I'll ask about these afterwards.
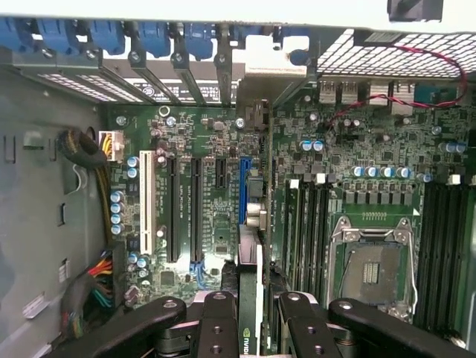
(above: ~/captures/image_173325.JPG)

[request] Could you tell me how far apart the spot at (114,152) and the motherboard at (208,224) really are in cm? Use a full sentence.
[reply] The segment joining the spot at (114,152) and the motherboard at (208,224) has a length of 9.6cm.
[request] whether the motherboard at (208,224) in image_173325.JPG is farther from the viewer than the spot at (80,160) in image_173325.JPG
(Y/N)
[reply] Y
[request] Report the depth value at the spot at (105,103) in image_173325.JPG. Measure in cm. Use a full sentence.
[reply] The spot at (105,103) in image_173325.JPG lies at roughly 23.6cm from the camera.
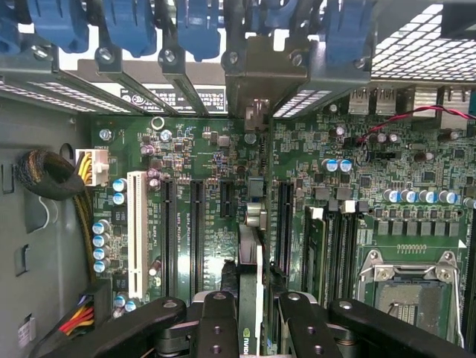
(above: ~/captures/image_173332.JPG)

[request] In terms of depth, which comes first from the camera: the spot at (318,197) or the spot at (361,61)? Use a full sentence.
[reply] Comparing the spot at (318,197) and the spot at (361,61), the smaller distance from the camera belongs to the spot at (361,61).
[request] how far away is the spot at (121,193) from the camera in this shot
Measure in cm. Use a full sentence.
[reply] In this image, the depth of the spot at (121,193) is roughly 20.0cm.
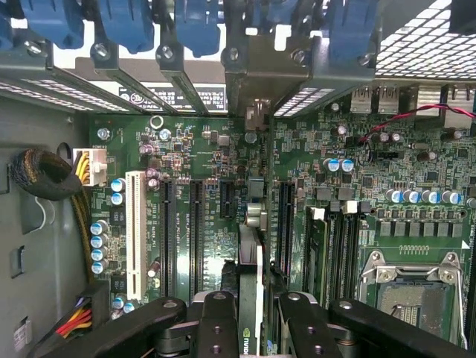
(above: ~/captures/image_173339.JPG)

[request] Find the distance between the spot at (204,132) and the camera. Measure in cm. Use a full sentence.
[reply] From where the picture was taken, the spot at (204,132) is about 19.9cm away.
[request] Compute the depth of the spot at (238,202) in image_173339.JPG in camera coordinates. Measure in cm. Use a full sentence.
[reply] The spot at (238,202) in image_173339.JPG sits 20.4cm from the camera.
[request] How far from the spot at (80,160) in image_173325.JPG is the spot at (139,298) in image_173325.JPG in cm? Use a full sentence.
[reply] The segment joining the spot at (139,298) in image_173325.JPG and the spot at (80,160) in image_173325.JPG has a length of 13.8cm.
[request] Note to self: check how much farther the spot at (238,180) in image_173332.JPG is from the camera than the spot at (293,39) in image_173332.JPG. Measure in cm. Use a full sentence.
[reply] Measured from the camera, the spot at (238,180) in image_173332.JPG sits behind the spot at (293,39) in image_173332.JPG by 11.4cm.
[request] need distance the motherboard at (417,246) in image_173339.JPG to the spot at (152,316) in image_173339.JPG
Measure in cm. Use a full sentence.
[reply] As the crow flies, the motherboard at (417,246) in image_173339.JPG to the spot at (152,316) in image_173339.JPG is 19.6cm.
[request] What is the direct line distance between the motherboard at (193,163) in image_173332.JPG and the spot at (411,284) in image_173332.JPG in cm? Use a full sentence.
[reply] The Euclidean distance from the motherboard at (193,163) in image_173332.JPG to the spot at (411,284) in image_173332.JPG measures 18.2cm.
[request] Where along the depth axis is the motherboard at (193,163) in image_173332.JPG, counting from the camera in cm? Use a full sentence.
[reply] The motherboard at (193,163) in image_173332.JPG sits 20.4cm from the camera.
